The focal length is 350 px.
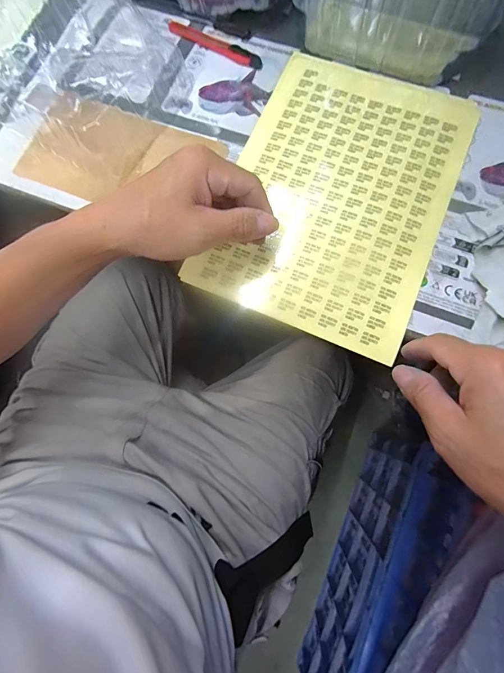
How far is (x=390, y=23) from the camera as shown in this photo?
12.44 inches

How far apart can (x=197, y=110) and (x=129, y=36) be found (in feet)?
0.441

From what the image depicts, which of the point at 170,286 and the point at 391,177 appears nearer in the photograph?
the point at 391,177

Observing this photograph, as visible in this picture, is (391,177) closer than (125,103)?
Yes

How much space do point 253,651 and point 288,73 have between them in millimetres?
1279

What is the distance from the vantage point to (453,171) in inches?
13.12

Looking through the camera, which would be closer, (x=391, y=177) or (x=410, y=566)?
(x=391, y=177)

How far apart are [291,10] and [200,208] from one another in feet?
1.078

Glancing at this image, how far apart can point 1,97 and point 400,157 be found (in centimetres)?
43.4

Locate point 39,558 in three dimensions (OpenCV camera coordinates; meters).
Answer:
(-0.144, 0.149, 0.252)

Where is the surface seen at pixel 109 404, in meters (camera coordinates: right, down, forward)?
(-0.181, 0.085, 0.462)

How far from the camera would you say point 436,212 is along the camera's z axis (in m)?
0.327

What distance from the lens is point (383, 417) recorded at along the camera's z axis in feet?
3.334

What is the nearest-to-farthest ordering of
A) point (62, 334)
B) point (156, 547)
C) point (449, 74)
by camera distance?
point (156, 547), point (449, 74), point (62, 334)

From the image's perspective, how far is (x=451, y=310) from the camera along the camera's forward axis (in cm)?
31.1

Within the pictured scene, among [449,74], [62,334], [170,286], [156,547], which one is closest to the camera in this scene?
[156,547]

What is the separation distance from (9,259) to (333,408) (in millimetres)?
466

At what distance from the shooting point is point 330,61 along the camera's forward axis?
0.375 meters

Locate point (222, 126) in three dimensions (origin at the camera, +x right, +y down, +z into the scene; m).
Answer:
(-0.031, -0.227, 0.367)

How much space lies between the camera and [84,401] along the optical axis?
18.09 inches

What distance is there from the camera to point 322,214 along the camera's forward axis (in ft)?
1.093

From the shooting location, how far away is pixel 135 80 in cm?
38.2

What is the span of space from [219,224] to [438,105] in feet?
0.948
